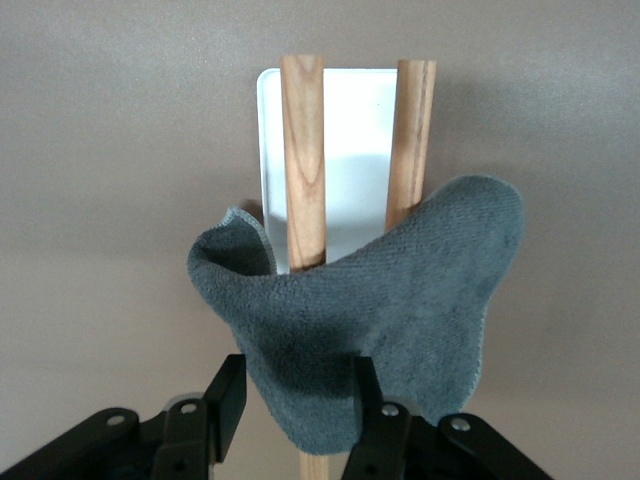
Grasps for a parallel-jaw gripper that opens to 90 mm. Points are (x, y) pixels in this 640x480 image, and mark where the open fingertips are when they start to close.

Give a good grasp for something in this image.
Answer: [[360, 140], [437, 140]]

